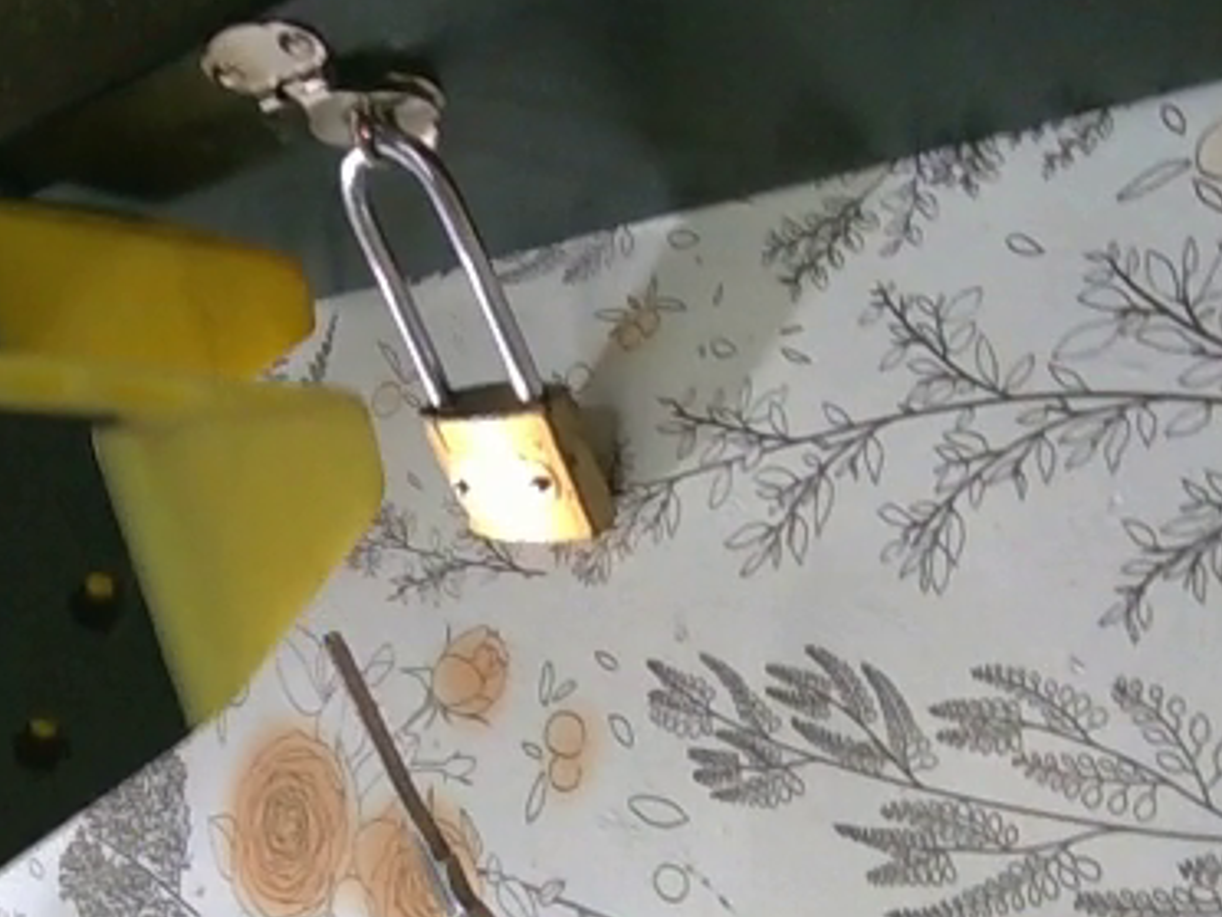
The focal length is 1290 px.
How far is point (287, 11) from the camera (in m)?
0.170
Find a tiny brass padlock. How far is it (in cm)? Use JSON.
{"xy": [510, 442], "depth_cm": 21.5}
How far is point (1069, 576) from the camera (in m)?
0.167
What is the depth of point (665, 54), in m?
0.171
